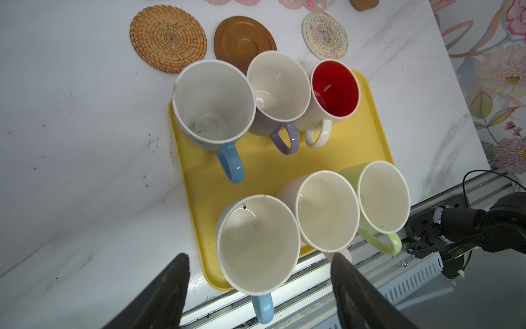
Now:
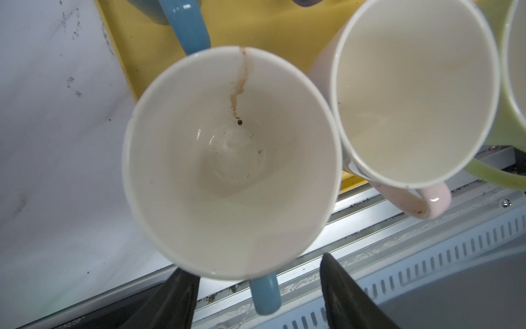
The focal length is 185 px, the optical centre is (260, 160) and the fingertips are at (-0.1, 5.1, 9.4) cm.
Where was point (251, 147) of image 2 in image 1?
[250, 223]
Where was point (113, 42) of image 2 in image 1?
[178, 158]
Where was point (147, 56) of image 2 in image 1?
[194, 166]
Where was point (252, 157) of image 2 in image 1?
[250, 229]
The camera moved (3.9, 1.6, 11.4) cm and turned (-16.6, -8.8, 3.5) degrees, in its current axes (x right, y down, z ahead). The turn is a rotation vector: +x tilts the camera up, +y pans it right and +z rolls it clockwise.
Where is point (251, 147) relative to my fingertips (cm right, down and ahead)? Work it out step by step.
Same point in image 1: (250, 223)
Lens distortion: small
Corrected for the turn = (250, 223) rotated by (16.6, 8.8, -3.5) degrees = (281, 167)
Shift in x = 281 − 251 = 30 px
Pixels from centre = 281 − 260 = 21 px
Depth = (focal length × move right − pixels from centre × move ahead) / shift = (185 × 3.9 − 21 × 11.4) / 30 = (721.5 − 239.4) / 30 = 482.1 / 30 = 16.1 cm
Right of the camera = (x − centre x) × depth / focal length = (251 − 260) × 16.1 / 185 = -0.8 cm
Down from the camera = (y − centre y) × depth / focal length = (147 − 160) × 16.1 / 185 = -1.1 cm
From the fingertips = (right, down, depth) − fingertips = (-0.8, -1.1, 16.1) − (-0.1, 5.1, 9.4) = (-0.7, -6.2, 6.7) cm
If I closed now, would that point be between the fingertips? no
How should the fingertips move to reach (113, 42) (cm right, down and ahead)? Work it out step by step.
Same point in image 1: (178, 158)
Lens distortion: small
Corrected for the turn = (178, 158) rotated by (16.6, 8.8, -3.5) degrees = (206, 108)
Shift in x = 206 − 113 = 93 px
Pixels from centre = 206 − 260 = -54 px
Depth = (focal length × move right − pixels from centre × move ahead) / shift = (185 × 3.9 − (-54) × 11.4) / 93 = (721.5 − (-615.6)) / 93 = 1337.1 / 93 = 14.4 cm
Right of the camera ≈ -11.4 cm
Down from the camera ≈ -8.5 cm
From the fingertips = (right, down, depth) − fingertips = (-11.4, -8.5, 14.4) − (-0.1, 5.1, 9.4) = (-11.3, -13.6, 5.0) cm
If I closed now, would that point be between the fingertips? no
